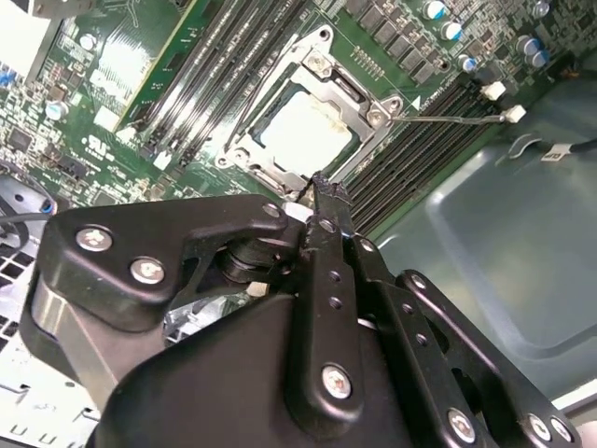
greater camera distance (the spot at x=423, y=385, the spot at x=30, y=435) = The spot at x=30, y=435
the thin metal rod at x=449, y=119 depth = 216 millimetres
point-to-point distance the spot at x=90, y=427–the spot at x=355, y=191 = 238 millimetres
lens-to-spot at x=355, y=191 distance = 244 millimetres
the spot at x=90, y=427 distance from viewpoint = 247 millimetres
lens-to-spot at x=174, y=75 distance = 198 millimetres
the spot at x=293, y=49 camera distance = 196 millimetres
